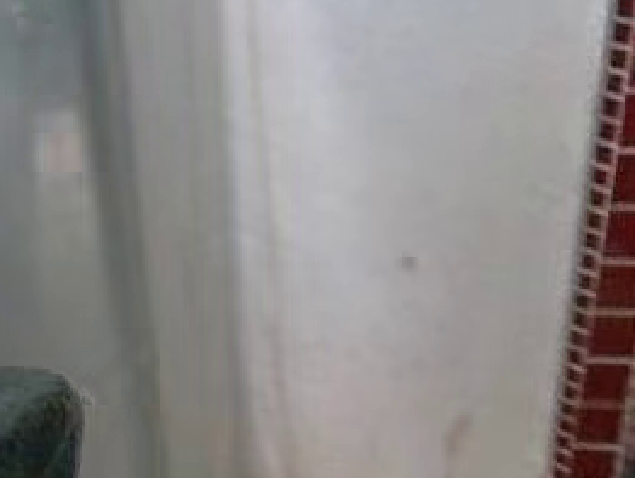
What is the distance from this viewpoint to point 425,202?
903 mm

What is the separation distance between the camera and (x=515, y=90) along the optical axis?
33.75 inches

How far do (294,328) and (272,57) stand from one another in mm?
263

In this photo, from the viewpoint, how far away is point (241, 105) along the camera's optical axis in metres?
0.897

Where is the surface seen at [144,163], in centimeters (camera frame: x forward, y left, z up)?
(49.9, 8.8, 3.7)

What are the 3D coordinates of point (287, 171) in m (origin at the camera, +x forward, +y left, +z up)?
(0.912, 0.028, 0.060)

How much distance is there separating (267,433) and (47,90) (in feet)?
2.096

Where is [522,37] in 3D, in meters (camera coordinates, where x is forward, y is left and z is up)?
(0.840, -0.171, 0.166)

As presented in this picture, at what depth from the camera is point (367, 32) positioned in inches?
33.84

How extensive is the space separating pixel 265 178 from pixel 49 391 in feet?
2.724

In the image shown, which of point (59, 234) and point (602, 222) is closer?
point (59, 234)

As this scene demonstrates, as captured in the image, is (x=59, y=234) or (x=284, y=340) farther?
(x=284, y=340)

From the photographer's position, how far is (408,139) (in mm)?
885

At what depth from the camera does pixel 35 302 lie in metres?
0.479

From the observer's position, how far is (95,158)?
1.484 feet

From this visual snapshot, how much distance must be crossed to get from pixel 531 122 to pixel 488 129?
38 mm

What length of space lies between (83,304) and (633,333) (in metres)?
0.582

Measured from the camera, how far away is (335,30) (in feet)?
2.831

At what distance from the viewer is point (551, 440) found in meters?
0.954

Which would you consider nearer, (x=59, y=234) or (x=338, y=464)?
(x=59, y=234)

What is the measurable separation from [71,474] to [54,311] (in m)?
0.398
